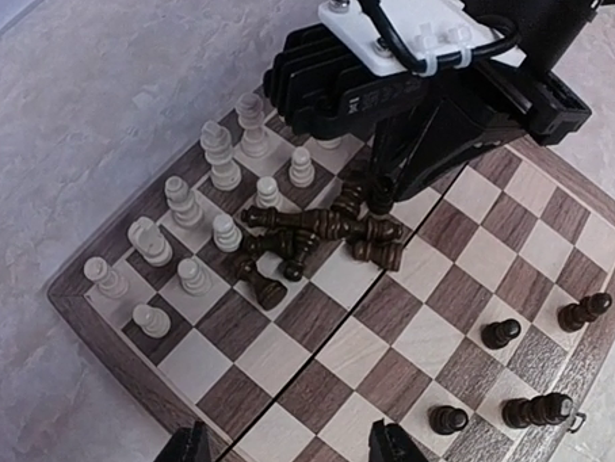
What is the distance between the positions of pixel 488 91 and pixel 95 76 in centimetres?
31.4

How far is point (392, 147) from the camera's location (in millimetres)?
238

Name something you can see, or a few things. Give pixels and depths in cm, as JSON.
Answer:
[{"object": "board", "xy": [293, 357], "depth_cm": 24.7}]

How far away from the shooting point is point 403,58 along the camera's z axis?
0.134 m

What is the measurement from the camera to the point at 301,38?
0.482ft

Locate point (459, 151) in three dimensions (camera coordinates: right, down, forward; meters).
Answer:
(0.068, -0.035, 0.205)

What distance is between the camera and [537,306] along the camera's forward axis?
258mm

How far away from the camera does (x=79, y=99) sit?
13.64 inches

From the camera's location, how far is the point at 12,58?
0.368 m

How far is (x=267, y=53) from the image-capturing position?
36.3 cm

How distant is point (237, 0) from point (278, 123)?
0.539ft

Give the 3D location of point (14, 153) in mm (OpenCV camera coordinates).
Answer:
(-232, -59, 327)

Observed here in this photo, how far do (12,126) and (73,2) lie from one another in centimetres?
15.3

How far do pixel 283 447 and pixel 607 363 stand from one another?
21.5 cm

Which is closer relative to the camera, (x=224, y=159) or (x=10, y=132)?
(x=224, y=159)

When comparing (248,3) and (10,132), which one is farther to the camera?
(248,3)

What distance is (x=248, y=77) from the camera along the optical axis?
0.352 m

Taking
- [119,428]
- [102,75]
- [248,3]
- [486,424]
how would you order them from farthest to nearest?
[248,3], [102,75], [119,428], [486,424]
